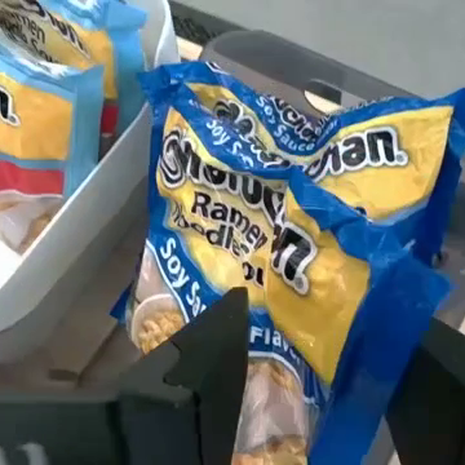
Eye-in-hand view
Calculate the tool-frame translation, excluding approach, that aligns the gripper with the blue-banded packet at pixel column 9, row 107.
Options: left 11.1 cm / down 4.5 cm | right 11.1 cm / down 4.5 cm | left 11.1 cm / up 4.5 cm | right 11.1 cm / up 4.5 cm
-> left 11.1 cm / up 4.5 cm
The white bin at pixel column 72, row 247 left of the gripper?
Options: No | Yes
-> Yes
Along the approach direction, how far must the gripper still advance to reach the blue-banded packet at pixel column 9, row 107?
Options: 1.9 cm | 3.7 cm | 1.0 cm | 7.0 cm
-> 7.0 cm
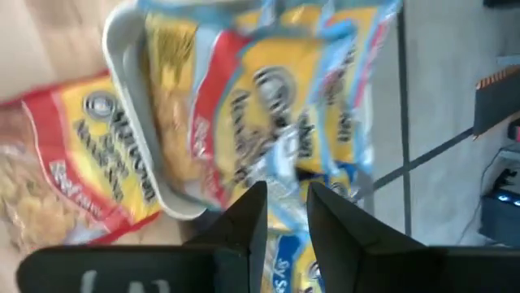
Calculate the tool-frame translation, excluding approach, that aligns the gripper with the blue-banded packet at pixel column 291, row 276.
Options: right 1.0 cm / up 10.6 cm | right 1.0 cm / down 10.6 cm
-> right 1.0 cm / down 10.6 cm
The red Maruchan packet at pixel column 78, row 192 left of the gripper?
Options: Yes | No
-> Yes
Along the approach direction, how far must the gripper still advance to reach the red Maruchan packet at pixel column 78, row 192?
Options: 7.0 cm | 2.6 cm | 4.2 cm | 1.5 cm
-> 7.0 cm
